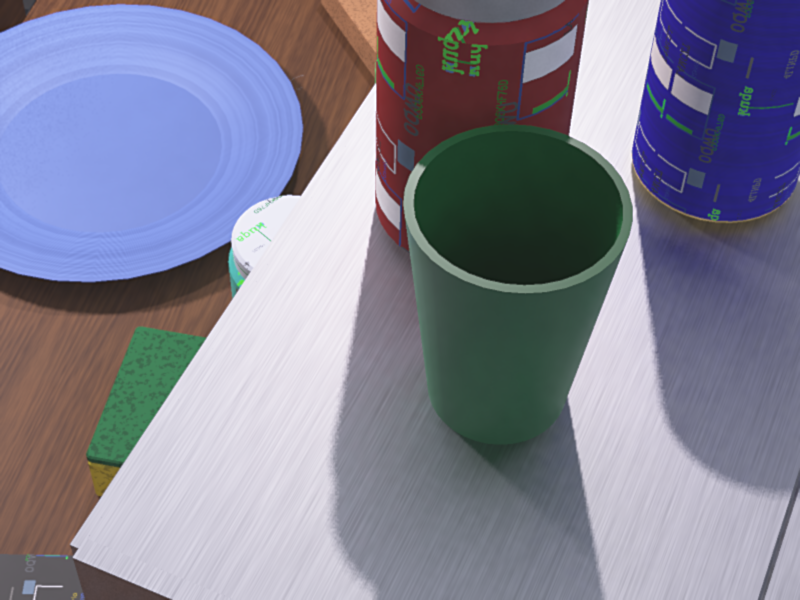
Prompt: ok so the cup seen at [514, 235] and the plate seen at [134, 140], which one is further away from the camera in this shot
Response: the plate

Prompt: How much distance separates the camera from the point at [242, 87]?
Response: 41.2 inches

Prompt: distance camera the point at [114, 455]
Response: 32.3 inches

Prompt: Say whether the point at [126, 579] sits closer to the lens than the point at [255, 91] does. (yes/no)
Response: yes

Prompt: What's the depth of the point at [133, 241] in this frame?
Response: 37.8 inches

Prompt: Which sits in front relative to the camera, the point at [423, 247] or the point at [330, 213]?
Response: the point at [423, 247]

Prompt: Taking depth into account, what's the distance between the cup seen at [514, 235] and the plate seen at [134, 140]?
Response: 22.1 inches

